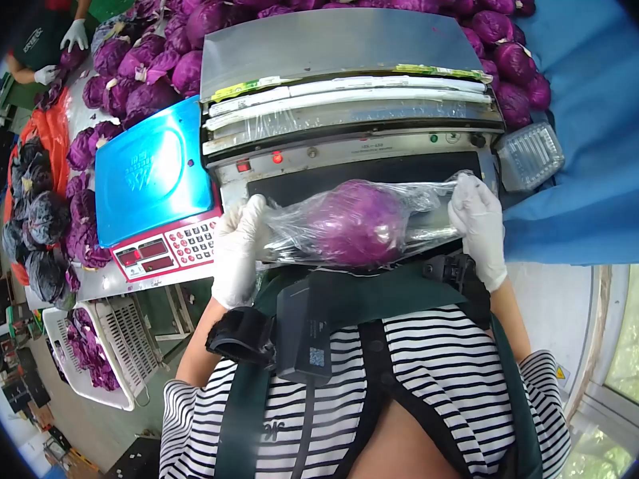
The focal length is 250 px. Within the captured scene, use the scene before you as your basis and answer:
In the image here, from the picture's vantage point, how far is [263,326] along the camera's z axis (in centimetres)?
16.5

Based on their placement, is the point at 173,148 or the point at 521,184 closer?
the point at 173,148

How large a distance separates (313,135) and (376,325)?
0.25m

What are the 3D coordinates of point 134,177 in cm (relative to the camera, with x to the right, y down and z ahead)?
(-34.0, -11.4, 34.4)

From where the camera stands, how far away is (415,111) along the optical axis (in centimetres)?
29.5

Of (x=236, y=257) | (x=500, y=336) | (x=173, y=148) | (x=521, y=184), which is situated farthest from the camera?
(x=521, y=184)

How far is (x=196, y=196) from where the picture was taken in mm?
357

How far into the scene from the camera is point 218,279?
0.812ft

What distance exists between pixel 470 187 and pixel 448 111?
160 millimetres

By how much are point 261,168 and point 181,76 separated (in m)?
0.27

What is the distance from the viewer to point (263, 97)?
29.7 cm

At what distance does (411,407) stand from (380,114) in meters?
0.33

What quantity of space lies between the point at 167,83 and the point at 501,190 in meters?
0.79

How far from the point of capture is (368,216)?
0.810 ft

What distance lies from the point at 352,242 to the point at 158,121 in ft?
1.32

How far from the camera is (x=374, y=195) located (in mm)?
257

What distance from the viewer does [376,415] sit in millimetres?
118

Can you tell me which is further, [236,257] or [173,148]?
[173,148]

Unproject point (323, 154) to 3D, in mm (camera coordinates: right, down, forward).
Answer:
(5, -126, 348)

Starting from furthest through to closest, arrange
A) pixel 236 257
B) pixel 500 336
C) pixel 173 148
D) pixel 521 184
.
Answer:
1. pixel 521 184
2. pixel 173 148
3. pixel 236 257
4. pixel 500 336

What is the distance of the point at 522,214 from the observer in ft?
1.28

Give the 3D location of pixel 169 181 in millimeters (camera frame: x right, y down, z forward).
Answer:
(-254, -97, 349)
